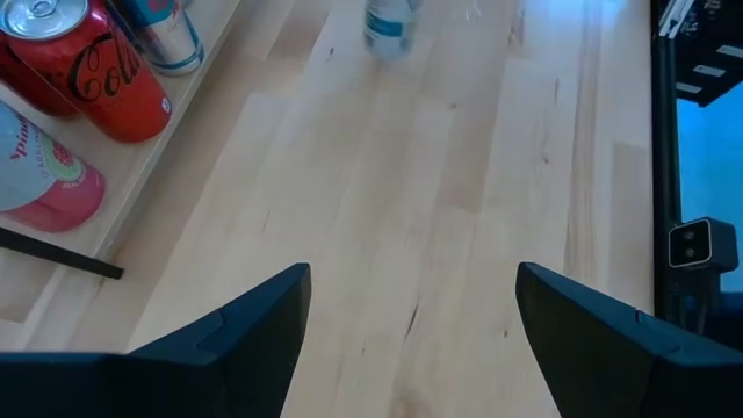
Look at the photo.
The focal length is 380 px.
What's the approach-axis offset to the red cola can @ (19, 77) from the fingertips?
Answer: around 8.6in
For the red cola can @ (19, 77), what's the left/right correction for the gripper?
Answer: left 11.6in
